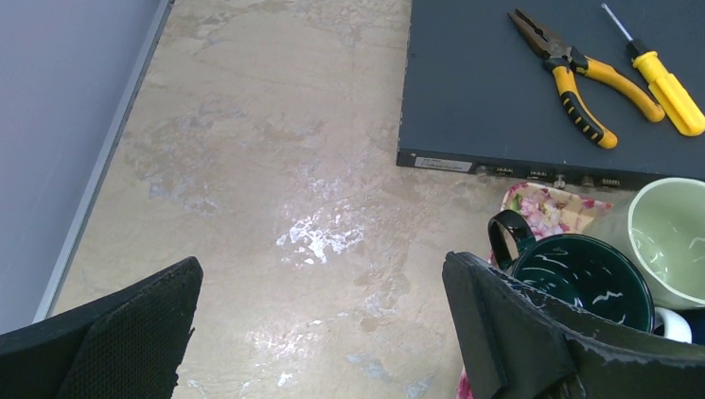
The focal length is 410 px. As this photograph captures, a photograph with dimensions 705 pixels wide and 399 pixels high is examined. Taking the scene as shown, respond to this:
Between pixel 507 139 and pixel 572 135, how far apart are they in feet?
0.181

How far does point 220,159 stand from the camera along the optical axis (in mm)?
404

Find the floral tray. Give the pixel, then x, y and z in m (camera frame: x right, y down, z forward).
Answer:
(539,216), at (0.169, 0.015, 0.367)

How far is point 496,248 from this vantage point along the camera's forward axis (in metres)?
0.328

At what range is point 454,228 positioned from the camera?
37.1cm

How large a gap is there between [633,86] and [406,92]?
0.636 ft

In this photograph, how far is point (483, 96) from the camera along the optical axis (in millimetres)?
364

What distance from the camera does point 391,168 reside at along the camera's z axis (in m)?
0.393

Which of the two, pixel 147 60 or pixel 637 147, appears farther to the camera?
pixel 147 60

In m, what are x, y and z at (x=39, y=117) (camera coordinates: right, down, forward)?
(-0.285, -0.074, 0.363)

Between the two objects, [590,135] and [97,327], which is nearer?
[97,327]

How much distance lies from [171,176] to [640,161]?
16.67 inches

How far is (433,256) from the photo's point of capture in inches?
14.28

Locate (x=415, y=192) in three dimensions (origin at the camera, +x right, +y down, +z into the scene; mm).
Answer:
(60, -7, 384)

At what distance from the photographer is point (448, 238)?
0.368 metres

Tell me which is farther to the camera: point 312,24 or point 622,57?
point 312,24

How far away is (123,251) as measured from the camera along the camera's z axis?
37.6 centimetres

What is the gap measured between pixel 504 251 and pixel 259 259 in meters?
0.209
